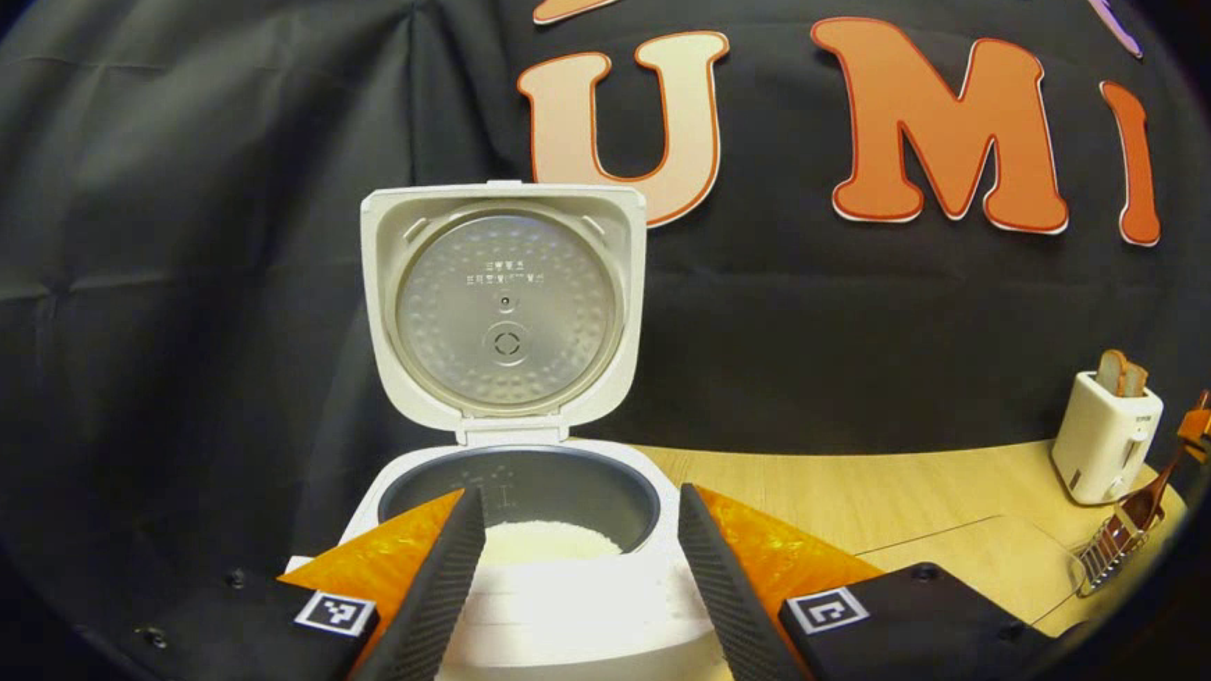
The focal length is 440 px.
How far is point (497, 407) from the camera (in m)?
0.411
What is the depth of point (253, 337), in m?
0.565
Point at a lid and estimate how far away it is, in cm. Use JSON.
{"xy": [505, 259], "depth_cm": 36.6}
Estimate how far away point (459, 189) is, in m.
0.341
